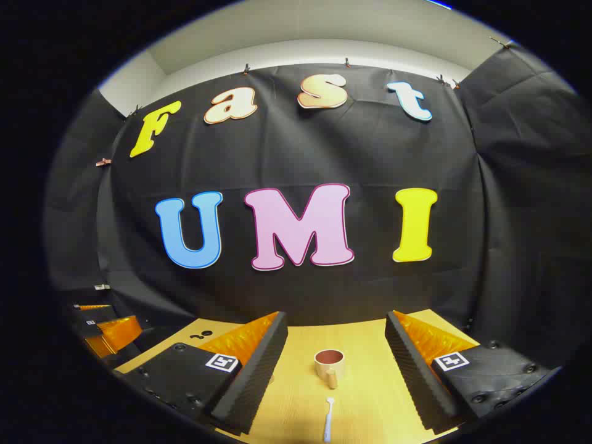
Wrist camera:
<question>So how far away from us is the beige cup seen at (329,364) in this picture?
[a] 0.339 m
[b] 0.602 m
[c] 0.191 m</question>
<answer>[a] 0.339 m</answer>
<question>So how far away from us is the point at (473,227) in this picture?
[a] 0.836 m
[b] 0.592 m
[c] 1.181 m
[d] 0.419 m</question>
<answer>[b] 0.592 m</answer>
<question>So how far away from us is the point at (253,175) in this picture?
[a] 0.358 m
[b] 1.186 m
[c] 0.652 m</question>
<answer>[c] 0.652 m</answer>
